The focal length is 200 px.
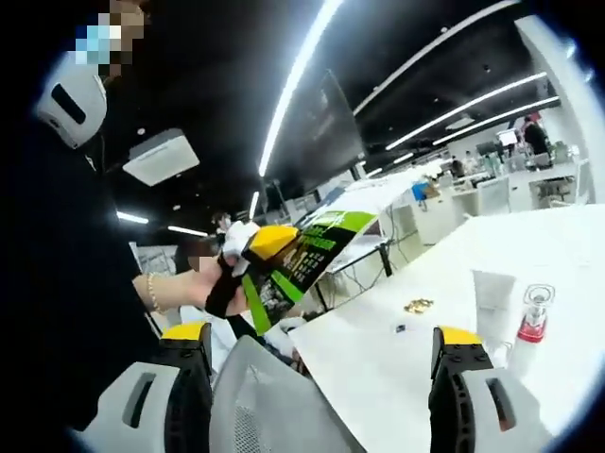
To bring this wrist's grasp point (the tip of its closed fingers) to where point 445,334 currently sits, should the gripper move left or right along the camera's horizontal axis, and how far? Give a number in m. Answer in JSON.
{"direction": "right", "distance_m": 0.059}

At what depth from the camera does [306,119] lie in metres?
0.791

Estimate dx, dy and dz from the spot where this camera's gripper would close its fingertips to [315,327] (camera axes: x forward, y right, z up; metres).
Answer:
(0.426, -0.008, -0.225)

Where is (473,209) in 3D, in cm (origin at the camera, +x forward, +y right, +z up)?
(187.3, 197.1, 30.2)

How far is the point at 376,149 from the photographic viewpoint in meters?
4.947

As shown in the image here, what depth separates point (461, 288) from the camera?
0.409 metres

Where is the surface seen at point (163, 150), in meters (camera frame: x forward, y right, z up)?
(1.686, -1.789, 0.994)

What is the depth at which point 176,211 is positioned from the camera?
13.462ft

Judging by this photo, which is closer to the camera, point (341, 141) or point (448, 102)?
point (341, 141)

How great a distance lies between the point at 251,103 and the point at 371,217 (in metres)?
2.733

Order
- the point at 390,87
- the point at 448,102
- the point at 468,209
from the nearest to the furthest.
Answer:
the point at 468,209 < the point at 390,87 < the point at 448,102

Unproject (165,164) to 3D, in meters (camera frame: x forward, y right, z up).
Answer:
(1.981, -1.977, 0.930)

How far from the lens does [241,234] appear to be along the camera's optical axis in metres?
0.267

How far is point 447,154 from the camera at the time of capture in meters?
4.272

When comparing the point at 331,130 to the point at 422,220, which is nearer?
the point at 331,130

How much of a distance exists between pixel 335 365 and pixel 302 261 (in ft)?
1.111

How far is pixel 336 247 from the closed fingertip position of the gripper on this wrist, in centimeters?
4.7

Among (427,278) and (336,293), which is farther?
(336,293)

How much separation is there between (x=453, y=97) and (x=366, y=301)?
4833mm

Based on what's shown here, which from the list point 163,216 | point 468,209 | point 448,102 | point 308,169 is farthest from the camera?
point 163,216

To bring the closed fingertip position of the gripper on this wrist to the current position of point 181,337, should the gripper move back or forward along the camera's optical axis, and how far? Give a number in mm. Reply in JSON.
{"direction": "back", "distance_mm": 53}

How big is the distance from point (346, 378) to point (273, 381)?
0.470 feet

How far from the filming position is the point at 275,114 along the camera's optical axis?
229.0 centimetres

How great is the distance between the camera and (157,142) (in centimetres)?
158.5

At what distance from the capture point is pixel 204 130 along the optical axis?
7.123 feet

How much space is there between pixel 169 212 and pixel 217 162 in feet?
7.043

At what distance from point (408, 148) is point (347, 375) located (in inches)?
237.32
